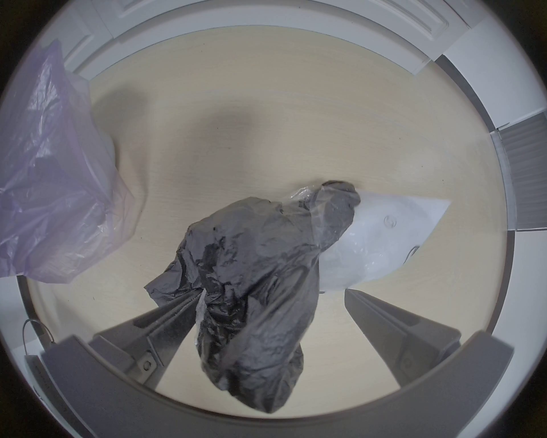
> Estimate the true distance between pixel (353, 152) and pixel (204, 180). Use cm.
approx. 17.5 cm
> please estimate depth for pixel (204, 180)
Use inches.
approx. 5.5 in
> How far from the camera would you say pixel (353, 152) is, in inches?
approx. 6.2 in
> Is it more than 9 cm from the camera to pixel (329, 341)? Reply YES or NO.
YES
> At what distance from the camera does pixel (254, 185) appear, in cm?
approx. 14.4 cm
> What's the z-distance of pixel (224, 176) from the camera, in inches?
approx. 5.6 in
